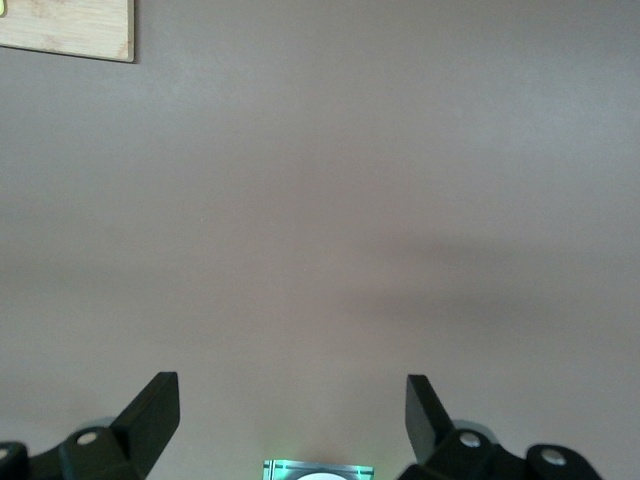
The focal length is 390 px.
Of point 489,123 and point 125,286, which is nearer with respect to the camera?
point 489,123

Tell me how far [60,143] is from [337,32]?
0.409 metres

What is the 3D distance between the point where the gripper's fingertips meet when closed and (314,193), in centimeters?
41.3

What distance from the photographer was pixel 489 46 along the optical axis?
0.509 m

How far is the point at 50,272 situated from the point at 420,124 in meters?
0.588

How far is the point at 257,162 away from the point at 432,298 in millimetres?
334

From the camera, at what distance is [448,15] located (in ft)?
1.636

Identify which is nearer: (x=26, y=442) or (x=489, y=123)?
(x=489, y=123)

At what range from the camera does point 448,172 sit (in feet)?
1.808

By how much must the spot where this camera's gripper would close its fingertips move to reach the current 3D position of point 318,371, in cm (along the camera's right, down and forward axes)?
(0.4, 15.2, 46.7)

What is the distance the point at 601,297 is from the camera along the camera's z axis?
603 mm

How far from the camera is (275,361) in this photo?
24.59 inches

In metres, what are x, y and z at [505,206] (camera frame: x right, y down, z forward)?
(0.268, -0.051, 0.565)

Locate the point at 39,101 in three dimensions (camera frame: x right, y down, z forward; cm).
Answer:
(-38.3, -19.0, 51.9)

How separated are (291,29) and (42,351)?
62.0 centimetres

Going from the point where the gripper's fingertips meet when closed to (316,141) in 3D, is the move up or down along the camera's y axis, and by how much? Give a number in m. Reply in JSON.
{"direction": "up", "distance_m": 0.199}

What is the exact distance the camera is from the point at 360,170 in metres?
0.549

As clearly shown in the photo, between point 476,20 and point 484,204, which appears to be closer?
point 476,20

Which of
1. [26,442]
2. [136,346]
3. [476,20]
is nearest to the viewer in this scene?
[476,20]

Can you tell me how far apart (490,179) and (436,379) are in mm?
332

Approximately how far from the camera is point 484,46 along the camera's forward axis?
509 millimetres

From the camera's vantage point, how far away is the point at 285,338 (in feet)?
2.015

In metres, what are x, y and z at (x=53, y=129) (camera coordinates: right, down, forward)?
(-0.371, -0.155, 0.528)

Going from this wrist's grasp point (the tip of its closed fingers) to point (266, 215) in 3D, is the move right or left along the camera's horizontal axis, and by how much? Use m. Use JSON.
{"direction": "left", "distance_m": 0.071}

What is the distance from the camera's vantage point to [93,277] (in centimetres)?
58.4

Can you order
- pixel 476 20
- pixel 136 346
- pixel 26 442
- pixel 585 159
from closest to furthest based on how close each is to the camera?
pixel 476 20
pixel 585 159
pixel 136 346
pixel 26 442

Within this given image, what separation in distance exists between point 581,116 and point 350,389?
0.535 m
